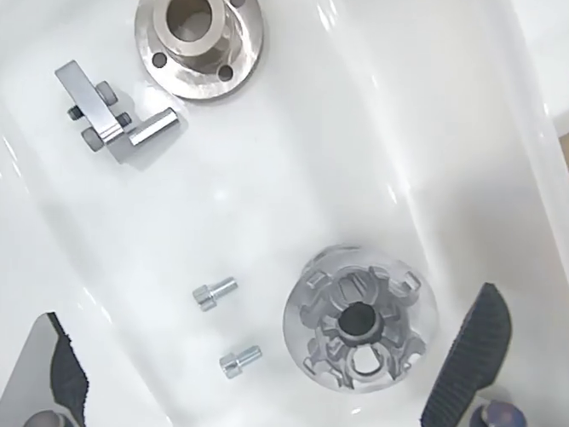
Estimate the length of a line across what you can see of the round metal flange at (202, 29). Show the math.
Real size ≈ 5.7 cm
Edges: (135, 29), (263, 29)
Apparent size = 263 − 135 = 128 px
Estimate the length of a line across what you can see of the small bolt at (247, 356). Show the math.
Real size ≈ 2.3 cm
Edges: (223, 369), (261, 350)
Apparent size = √((261 − 223)² + (369 − 350)²) = 42 px
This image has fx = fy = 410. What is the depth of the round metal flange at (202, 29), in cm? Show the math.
Depth = focal length × real size / apparent size = 410 × 5.7 / 128 = 18.3 cm
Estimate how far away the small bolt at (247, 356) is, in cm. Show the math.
Depth = focal length × real size / apparent size = 410 × 2.3 / 42 = 22.5 cm
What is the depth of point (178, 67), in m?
0.18
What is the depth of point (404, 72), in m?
0.18
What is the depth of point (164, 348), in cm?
22.4
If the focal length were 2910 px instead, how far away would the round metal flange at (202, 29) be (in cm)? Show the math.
Depth = focal length × real size / apparent size = 2910 × 5.7 / 128 = 129.6 cm
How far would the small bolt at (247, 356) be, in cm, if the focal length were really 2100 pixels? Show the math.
Depth = focal length × real size / apparent size = 2100 × 2.3 / 42 = 115.0 cm
